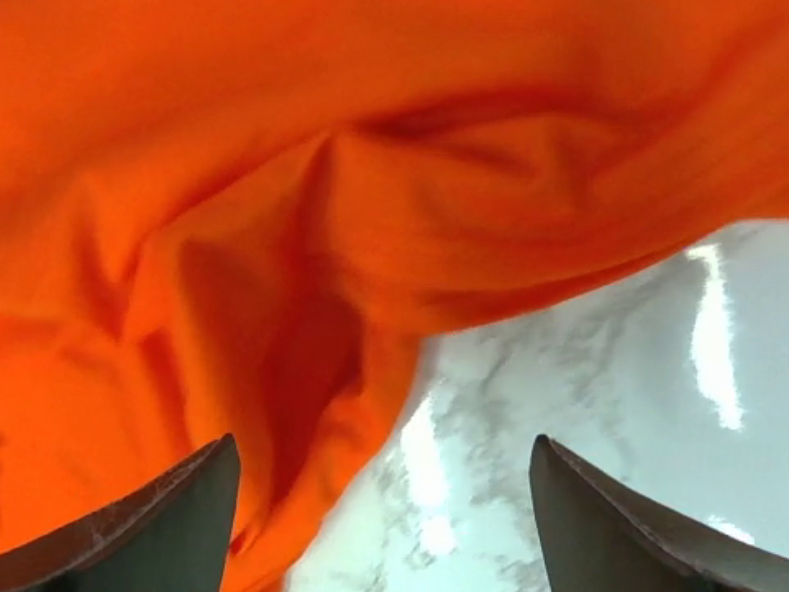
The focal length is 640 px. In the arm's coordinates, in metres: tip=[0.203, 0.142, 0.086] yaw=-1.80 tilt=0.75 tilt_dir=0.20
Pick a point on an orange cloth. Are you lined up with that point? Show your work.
Orange cloth: at (184, 204)
Going straight down, the gripper lands at: (464, 384)
Offset right in the image ≈ -0.084 m
Offset up in the image ≈ 0.061 m
Image right, in the arm's axes = (cos(yaw), sin(yaw)) = (cos(-1.80), sin(-1.80)) = (-0.227, -0.974)
Image up, in the arm's axes = (-sin(yaw), cos(yaw)) = (0.974, -0.227)
Move = offset right · image right + offset up · image up = -0.084 · (-0.227, -0.974) + 0.061 · (0.974, -0.227) = (0.078, 0.068) m
Target = tip + move = (0.203, 0.142) + (0.078, 0.068) = (0.281, 0.210) m
Distance to move = √(0.078² + 0.068²) = 0.103 m
Lined up (within 0.02 m)? 0.103 ≥ 0.02, so no
